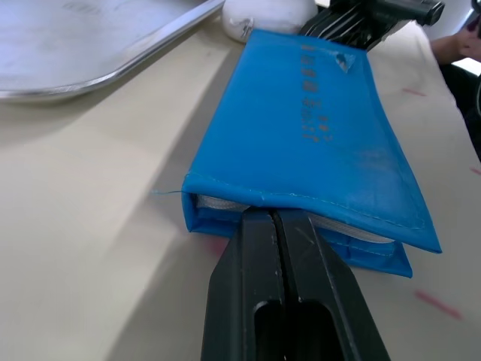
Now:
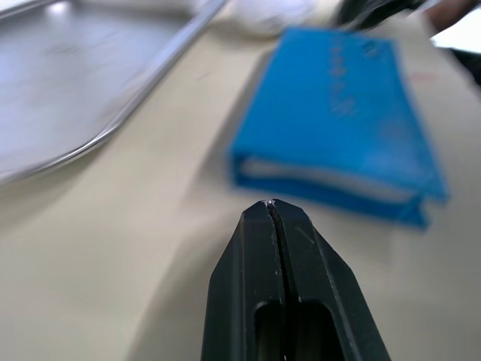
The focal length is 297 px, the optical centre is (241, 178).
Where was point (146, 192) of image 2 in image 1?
[136, 132]
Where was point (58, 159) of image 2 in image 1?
[60, 88]
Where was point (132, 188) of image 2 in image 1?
[124, 126]
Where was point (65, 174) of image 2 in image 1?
[64, 104]
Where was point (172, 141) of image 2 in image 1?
[168, 96]
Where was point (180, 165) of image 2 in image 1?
[171, 116]
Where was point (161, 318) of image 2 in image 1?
[130, 231]
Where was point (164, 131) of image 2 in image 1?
[162, 87]
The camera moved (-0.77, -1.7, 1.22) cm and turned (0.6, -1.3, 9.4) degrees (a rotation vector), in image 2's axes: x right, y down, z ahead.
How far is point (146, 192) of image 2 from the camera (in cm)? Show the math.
Same point in image 1: (136, 132)
Lens distortion: small
Without the rotation = (136, 132) rotated by (-0.6, 1.3, -9.4) degrees = (138, 153)
Disparity in y = 153 − 192 = -39 px
Pixels from centre = 153 − 178 = -25 px
Depth = (focal length × move down − pixels from centre × move ahead) / disparity = (297 × (-1.7) − (-25) × 1.22) / (-39) = (-504.9 − (-30.5)) / (-39) = -474.4 / (-39) = 12.2 cm
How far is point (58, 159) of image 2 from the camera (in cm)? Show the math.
Same point in image 1: (60, 88)
Lens distortion: small
Without the rotation = (60, 88) rotated by (-0.6, 1.3, -9.4) degrees = (58, 122)
Disparity in y = 122 − 159 = -37 px
Pixels from centre = 122 − 178 = -56 px
Depth = (focal length × move down − pixels from centre × move ahead) / disparity = (297 × (-1.7) − (-56) × 1.22) / (-37) = (-504.9 − (-68.32)) / (-37) = -436.58 / (-37) = 11.8 cm
